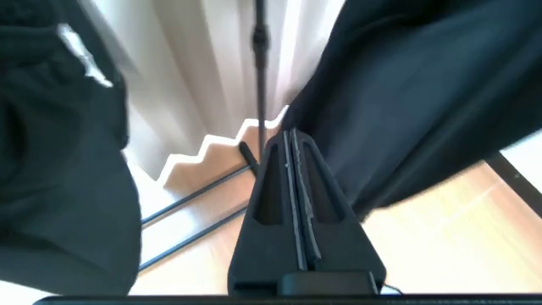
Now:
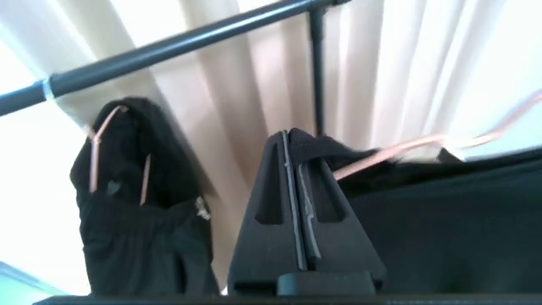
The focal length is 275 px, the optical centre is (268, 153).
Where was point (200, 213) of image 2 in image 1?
[90, 74]
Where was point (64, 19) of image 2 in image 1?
out of view
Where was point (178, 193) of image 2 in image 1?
[24, 21]
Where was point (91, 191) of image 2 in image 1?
out of view
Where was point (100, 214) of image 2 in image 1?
out of view
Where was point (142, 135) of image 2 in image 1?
out of view
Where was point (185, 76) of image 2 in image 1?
out of view
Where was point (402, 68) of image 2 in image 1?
out of view
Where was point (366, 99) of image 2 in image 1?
out of view
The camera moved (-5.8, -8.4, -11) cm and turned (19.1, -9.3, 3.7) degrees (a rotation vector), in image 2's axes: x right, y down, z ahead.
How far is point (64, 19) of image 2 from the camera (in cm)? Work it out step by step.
Match in image 1: out of view, so can't triangulate
Depth ≈ 47.9 cm
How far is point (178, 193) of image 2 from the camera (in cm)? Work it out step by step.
Match in image 1: (24, 21)
Lens distortion: small
Corrected for the turn = (24, 21) rotated by (-19.1, 9.3, -3.7) degrees = (105, 141)
Parallax in x = 105 - 178 = -73 px
Pixels from centre = 105 - 268 = -163 px
Depth = (focal length · move right - pixels from centre · move ahead) / parallax = (275 · (-5.8) - (-163) · (-11)) / (-73) = (-1595 - 1793) / (-73) = -3388 / (-73) = 46.4 cm
